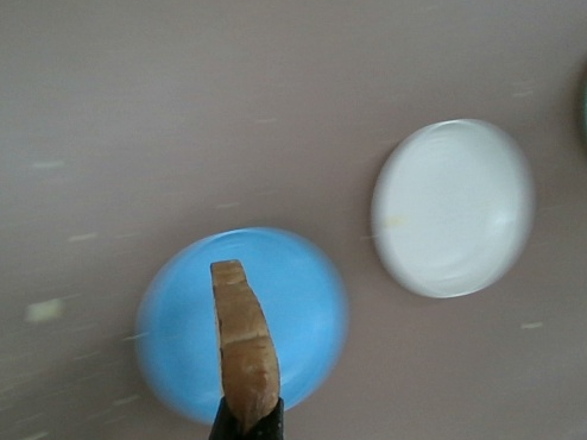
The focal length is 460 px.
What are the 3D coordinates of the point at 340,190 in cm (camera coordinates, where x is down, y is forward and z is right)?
(-3.1, 50.7, 5.1)

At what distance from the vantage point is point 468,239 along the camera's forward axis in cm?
55.5

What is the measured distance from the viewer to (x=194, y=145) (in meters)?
0.451

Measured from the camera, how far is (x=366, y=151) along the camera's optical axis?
51.4cm

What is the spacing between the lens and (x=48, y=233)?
0.410 m

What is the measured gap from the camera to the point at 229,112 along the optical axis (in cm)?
46.1

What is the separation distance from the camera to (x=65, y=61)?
16.06 inches

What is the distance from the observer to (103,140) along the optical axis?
422 mm

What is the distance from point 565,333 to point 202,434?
19.85 inches

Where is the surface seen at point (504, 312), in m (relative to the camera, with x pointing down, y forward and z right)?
(0.120, 0.596, 0.273)

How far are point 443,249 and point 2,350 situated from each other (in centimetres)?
47.2

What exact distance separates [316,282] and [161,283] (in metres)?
0.161

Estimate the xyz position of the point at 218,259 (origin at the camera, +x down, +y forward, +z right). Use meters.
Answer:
(0.040, 0.456, -0.075)

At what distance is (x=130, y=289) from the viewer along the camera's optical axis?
437mm

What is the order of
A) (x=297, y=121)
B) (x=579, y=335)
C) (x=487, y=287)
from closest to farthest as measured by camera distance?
(x=297, y=121)
(x=487, y=287)
(x=579, y=335)

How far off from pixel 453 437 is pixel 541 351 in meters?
0.170

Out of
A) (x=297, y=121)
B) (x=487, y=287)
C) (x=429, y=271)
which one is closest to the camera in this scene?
(x=297, y=121)

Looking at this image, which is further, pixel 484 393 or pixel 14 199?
pixel 484 393

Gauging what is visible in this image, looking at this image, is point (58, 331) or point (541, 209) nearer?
point (58, 331)

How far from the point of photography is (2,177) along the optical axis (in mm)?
395

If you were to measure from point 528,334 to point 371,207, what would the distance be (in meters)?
0.296

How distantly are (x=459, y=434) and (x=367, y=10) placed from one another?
0.525 meters

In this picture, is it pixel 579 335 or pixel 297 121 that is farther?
pixel 579 335
